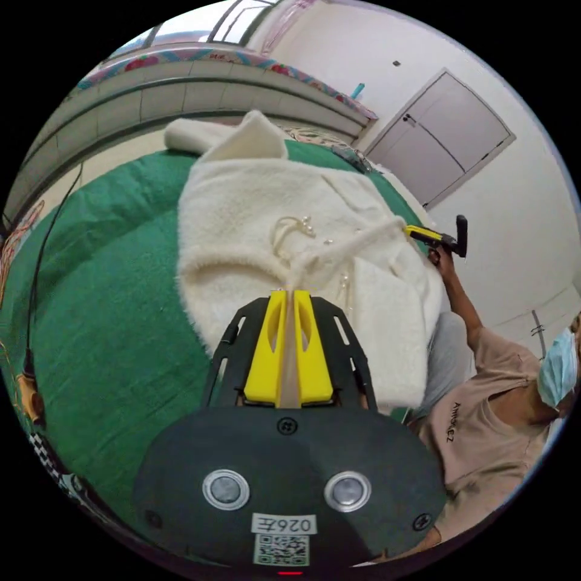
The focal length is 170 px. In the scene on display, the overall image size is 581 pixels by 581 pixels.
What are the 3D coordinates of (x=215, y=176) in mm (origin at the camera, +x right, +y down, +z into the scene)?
(-118, -183, 206)

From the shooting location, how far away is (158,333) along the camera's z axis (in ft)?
0.484

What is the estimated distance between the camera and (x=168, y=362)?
14.3 cm

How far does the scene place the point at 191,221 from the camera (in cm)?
18.1

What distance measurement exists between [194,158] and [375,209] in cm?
46.1

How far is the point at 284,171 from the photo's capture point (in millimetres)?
280

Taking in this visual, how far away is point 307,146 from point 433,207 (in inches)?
84.42

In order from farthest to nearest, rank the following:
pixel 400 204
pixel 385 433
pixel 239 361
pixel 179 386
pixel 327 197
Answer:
pixel 400 204, pixel 327 197, pixel 179 386, pixel 239 361, pixel 385 433

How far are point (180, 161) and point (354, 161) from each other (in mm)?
715

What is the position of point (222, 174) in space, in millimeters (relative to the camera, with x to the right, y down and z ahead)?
(-109, -187, 210)

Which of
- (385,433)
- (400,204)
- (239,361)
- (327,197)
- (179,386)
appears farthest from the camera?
(400,204)

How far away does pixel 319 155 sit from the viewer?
0.462 meters

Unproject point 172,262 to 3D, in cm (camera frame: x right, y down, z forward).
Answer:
(-15.3, -4.2, 18.1)

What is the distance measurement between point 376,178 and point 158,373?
98.2 centimetres

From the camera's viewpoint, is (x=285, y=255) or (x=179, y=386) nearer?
(x=179, y=386)

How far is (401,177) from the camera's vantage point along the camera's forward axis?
5.334 feet

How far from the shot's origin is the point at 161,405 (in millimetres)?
123

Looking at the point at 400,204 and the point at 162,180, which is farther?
the point at 400,204

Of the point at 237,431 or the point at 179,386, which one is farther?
the point at 179,386

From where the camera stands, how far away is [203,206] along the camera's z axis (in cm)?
19.0

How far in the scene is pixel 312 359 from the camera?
0.252ft

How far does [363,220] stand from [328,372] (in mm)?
376

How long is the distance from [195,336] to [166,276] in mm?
84
